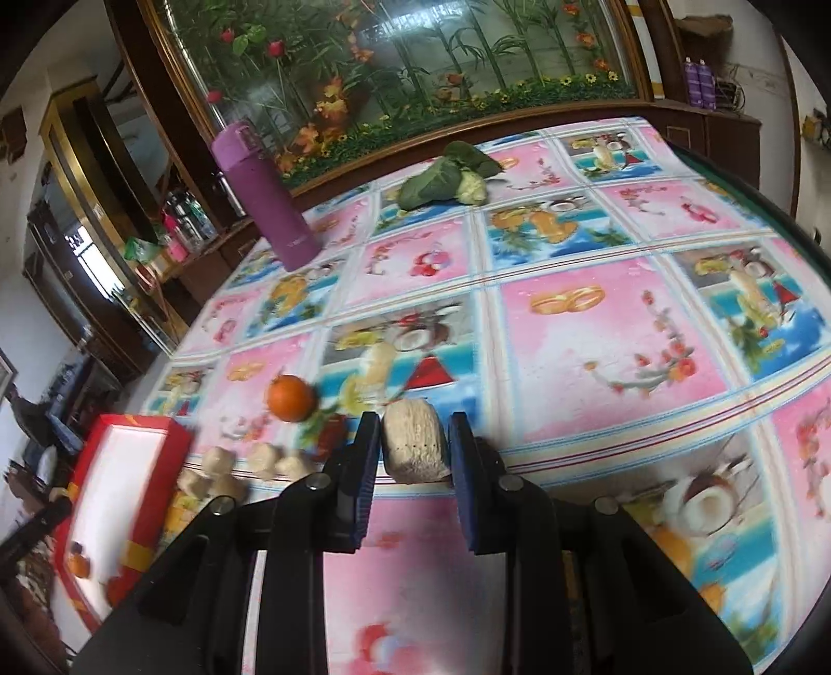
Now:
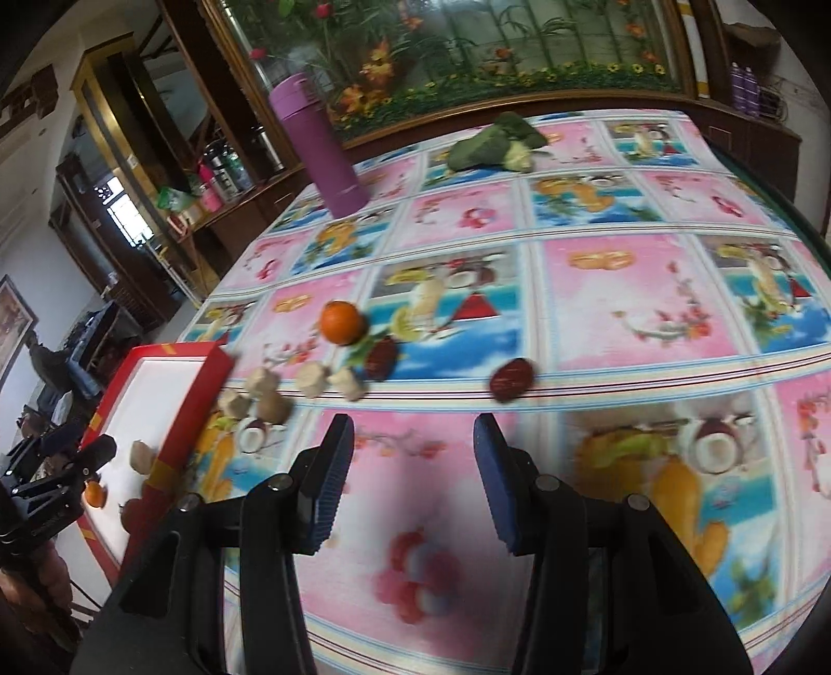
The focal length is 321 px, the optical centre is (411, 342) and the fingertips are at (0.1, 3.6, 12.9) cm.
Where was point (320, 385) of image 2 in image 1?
[271, 471]
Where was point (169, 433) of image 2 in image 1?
[139, 510]
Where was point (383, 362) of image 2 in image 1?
[333, 444]
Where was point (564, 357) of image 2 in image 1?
[530, 426]
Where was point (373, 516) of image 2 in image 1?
[338, 607]
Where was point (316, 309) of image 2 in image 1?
[268, 378]
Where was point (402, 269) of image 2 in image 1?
[352, 330]
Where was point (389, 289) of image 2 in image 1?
[339, 355]
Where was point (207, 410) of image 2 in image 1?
[171, 488]
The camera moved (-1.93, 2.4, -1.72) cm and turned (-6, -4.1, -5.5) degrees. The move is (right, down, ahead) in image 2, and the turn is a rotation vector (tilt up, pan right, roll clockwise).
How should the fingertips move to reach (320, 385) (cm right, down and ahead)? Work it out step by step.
In image 1: (271, 471)
Lens distortion: too large to triangulate
Depth ≈ 21.0 cm
Right of the camera ≈ -6.2 cm
Down from the camera ≈ 2.9 cm
From the fingertips = (right, down, depth) − fingertips = (-6.2, 2.9, 21.0) − (0.1, 3.6, 12.9) = (-6.3, -0.7, 8.1) cm
Between the fingers? no
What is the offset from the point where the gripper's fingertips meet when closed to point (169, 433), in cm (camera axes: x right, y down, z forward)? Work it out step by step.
In image 1: (139, 510)
Lens distortion: too large to triangulate
Depth ≈ 20.3 cm
Right of the camera ≈ -20.2 cm
Down from the camera ≈ 7.6 cm
From the fingertips = (right, down, depth) − fingertips = (-20.2, 7.6, 20.3) − (0.1, 3.6, 12.9) = (-20.3, 4.0, 7.4) cm
Between the fingers? no
